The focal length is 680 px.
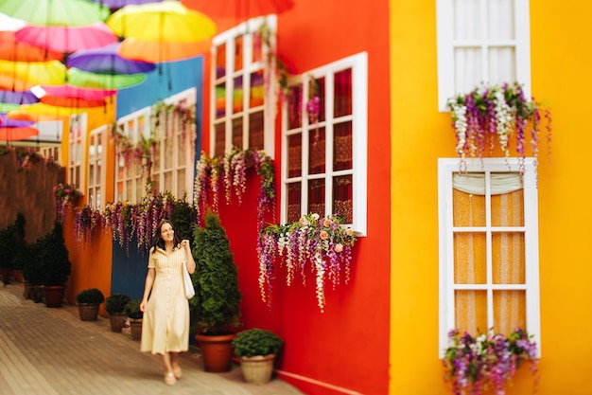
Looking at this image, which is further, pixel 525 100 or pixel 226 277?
pixel 226 277

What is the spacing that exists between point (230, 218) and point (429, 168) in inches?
127

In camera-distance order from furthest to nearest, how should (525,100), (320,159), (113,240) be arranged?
(113,240)
(320,159)
(525,100)

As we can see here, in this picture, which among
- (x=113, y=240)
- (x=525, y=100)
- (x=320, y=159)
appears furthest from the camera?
(x=113, y=240)

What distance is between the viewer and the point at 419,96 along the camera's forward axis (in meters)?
6.43

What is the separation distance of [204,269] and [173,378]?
1258 millimetres

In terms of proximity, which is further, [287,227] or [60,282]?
[60,282]

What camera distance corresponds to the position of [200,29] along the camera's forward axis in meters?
8.01

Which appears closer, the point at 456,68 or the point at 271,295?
the point at 456,68

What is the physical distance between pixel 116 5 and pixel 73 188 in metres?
6.86

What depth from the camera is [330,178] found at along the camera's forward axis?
707 cm

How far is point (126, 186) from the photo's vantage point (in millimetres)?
11750

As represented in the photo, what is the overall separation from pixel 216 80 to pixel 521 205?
4.59m

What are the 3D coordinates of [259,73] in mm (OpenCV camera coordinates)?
(-448, -1525, 8312)

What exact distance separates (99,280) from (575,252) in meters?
9.45

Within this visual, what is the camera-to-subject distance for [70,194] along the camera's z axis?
14062 millimetres

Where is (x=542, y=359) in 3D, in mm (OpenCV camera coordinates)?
(2231, 1464, 6113)

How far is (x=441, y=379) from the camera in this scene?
6.19 metres

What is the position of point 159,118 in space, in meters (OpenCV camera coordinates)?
(-2.15, -1.24, 10.63)

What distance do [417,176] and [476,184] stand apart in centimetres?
55

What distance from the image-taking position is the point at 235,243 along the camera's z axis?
8.62m

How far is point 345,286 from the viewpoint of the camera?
6816 mm

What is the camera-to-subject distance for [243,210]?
333 inches
